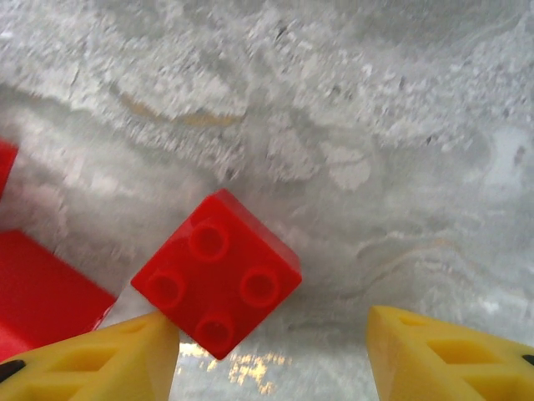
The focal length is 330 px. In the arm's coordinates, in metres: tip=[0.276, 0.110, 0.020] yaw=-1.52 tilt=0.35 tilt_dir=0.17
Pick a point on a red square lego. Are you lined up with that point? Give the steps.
Red square lego: pixel (217, 271)
Where the gripper would land: (272, 311)
Gap right in the image ≈ -0.013 m
Gap up in the image ≈ 0.019 m
Image right, in the arm's axes = (cos(yaw), sin(yaw)) = (cos(-1.52), sin(-1.52)) = (0.051, -0.999)
Image up, in the arm's axes = (-sin(yaw), cos(yaw)) = (0.999, 0.051)
Move = gap right · image right + gap up · image up = -0.013 · (0.051, -0.999) + 0.019 · (0.999, 0.051) = (0.018, 0.014) m
Target = tip + move = (0.276, 0.110) + (0.018, 0.014) = (0.294, 0.124) m
Length of the move = √(0.018² + 0.014²) = 0.023 m
Lined up (within 0.02 m)? 0.023 ≥ 0.02, so no
